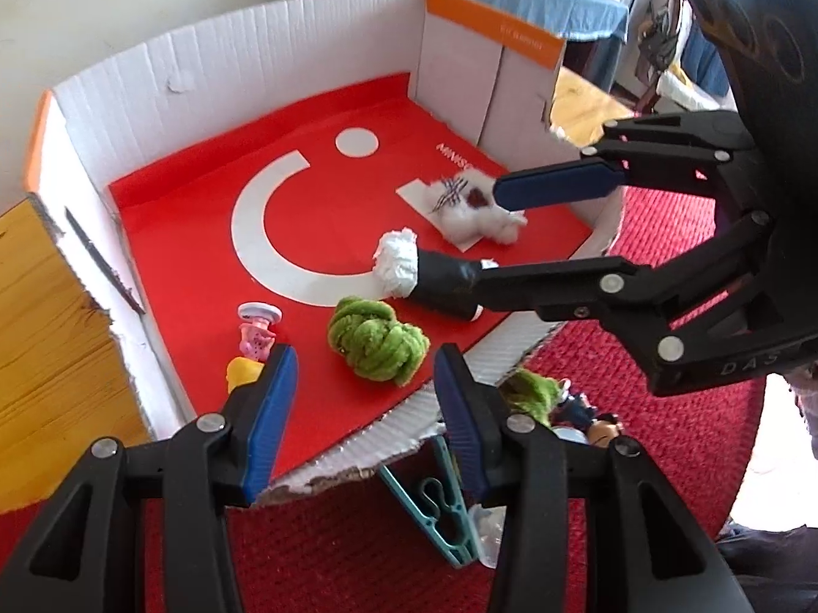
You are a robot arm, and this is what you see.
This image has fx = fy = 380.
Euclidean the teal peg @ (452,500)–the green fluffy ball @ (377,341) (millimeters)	77
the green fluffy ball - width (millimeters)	42
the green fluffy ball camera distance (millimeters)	148
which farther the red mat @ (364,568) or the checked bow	checked bow
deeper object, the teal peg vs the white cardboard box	white cardboard box
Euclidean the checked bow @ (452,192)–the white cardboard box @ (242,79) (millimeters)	155
